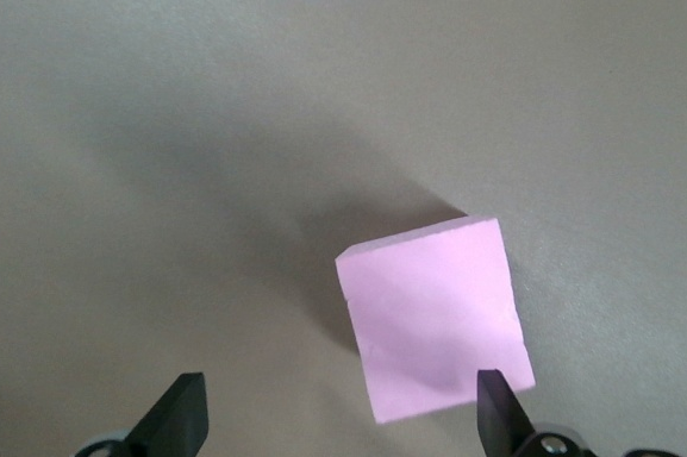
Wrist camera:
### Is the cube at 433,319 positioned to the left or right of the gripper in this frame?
right

